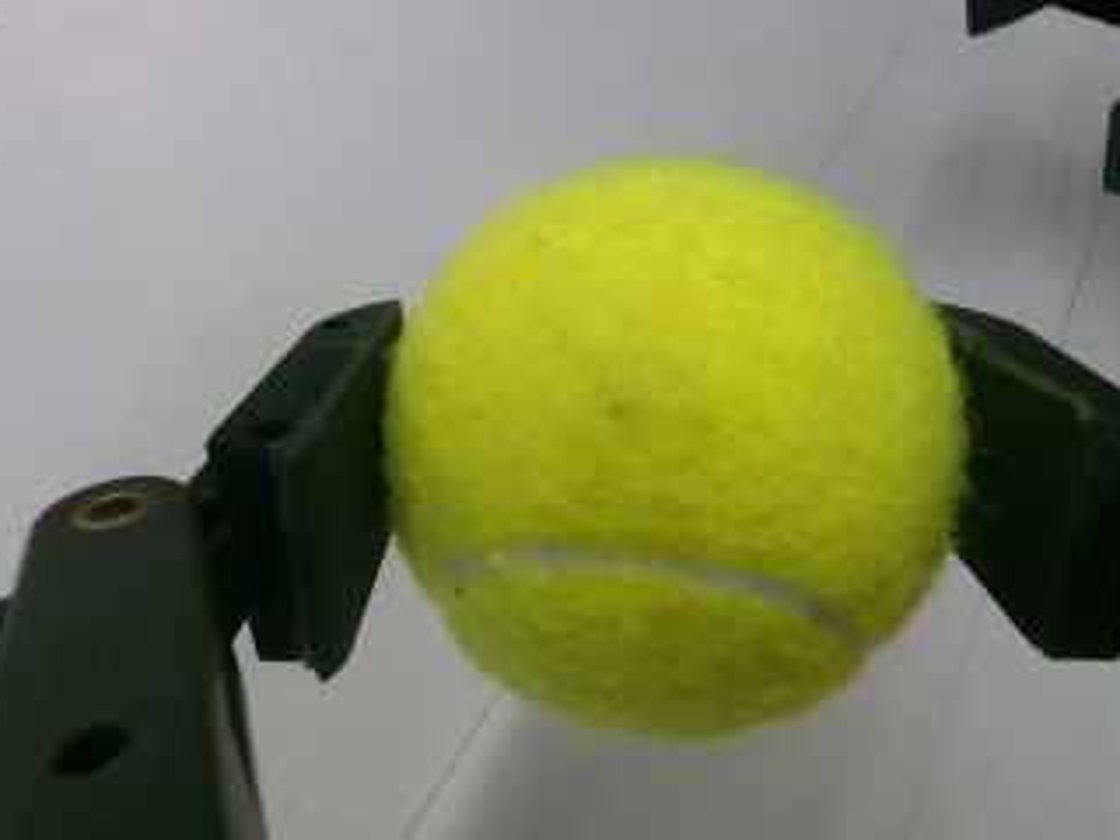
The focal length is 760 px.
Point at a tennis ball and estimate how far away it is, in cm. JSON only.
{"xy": [677, 428], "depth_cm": 5.8}
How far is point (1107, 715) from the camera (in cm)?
17.9
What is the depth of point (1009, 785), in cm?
16.9
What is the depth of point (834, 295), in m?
0.064
